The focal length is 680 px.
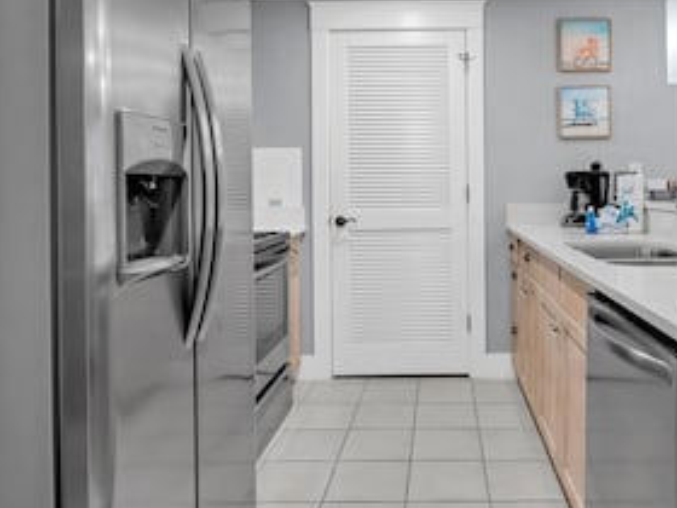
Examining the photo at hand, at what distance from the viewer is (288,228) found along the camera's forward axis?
174 inches

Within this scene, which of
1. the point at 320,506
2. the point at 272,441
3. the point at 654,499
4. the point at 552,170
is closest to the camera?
the point at 654,499

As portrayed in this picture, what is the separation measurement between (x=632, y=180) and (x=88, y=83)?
118 inches

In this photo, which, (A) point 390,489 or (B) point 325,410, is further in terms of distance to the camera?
(B) point 325,410

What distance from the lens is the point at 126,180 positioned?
1.38 metres

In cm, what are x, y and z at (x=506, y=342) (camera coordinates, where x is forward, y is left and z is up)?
(426, -110, -56)

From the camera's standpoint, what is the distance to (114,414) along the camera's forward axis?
1332mm

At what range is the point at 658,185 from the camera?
3827mm

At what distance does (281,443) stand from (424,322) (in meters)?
1.39

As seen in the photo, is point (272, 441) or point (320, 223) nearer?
point (272, 441)

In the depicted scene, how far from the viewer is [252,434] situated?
7.36 feet

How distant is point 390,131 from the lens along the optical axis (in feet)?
14.2

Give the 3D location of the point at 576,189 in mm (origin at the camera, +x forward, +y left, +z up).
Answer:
(3936, -1463, 393)

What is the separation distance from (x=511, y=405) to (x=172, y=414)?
8.20 feet

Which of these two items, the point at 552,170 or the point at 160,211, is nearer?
the point at 160,211

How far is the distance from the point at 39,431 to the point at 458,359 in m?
3.32

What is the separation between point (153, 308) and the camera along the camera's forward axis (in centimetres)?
148

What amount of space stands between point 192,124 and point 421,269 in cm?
291

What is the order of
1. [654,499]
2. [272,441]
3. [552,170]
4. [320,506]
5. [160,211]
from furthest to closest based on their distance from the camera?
1. [552,170]
2. [272,441]
3. [320,506]
4. [160,211]
5. [654,499]

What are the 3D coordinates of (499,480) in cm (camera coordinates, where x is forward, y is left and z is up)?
(268, -66, -90)

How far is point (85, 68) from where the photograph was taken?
1.22 metres

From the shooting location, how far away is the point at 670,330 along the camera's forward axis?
113 cm

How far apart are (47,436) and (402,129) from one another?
3.35m
